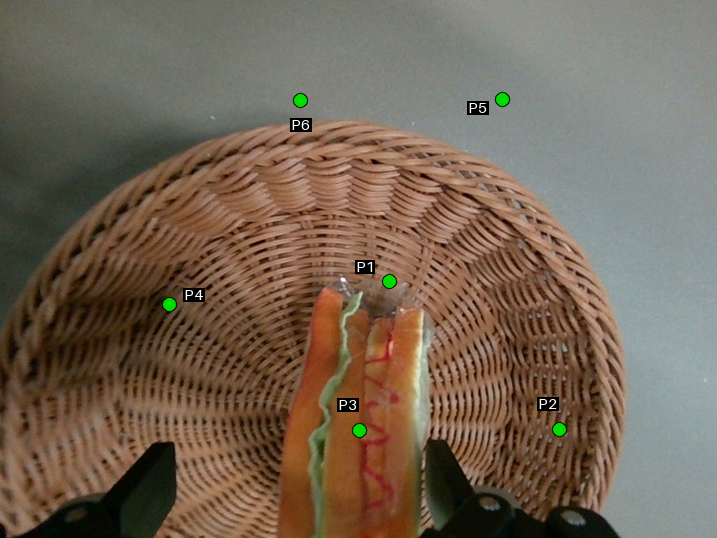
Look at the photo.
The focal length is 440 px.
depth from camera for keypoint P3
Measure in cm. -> around 16.4 centimetres
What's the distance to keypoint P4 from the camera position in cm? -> around 21.6 centimetres
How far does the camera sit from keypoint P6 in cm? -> around 22.0 centimetres
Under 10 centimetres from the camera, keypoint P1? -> no
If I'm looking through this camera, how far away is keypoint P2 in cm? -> around 23.6 centimetres
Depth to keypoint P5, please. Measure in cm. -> around 23.5 centimetres
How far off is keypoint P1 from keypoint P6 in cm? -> around 10.3 centimetres
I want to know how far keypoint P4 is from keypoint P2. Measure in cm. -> around 21.6 centimetres
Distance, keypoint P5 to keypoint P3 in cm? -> around 18.7 centimetres
